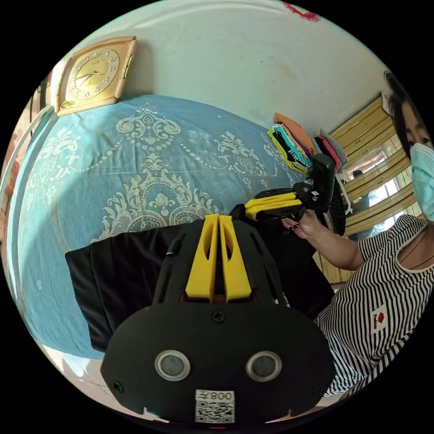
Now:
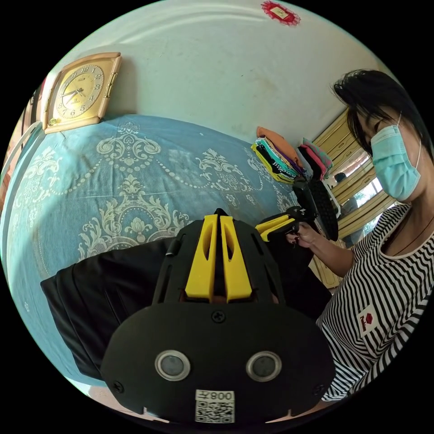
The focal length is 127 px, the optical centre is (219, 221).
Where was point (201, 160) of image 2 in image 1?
[219, 142]
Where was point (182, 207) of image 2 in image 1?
[203, 186]
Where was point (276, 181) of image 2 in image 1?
[291, 169]
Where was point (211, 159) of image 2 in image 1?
[229, 142]
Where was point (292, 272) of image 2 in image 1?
[297, 257]
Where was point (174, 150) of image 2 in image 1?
[194, 131]
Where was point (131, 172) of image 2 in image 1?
[153, 151]
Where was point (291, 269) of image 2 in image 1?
[296, 253]
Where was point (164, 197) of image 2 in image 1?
[186, 175]
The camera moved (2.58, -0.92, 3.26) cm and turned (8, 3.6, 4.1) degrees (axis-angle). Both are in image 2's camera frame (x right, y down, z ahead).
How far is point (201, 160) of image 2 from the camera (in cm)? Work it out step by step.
In image 1: (219, 142)
Lens distortion: too large to triangulate
Depth ≈ 52.1 cm
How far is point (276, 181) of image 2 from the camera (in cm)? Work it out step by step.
In image 1: (291, 169)
Lens distortion: too large to triangulate
Depth ≈ 84.8 cm
